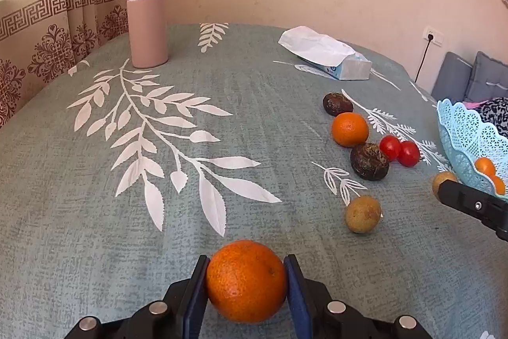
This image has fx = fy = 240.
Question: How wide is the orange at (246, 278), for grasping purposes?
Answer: 35 millimeters

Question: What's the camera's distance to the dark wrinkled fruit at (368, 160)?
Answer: 197 millimeters

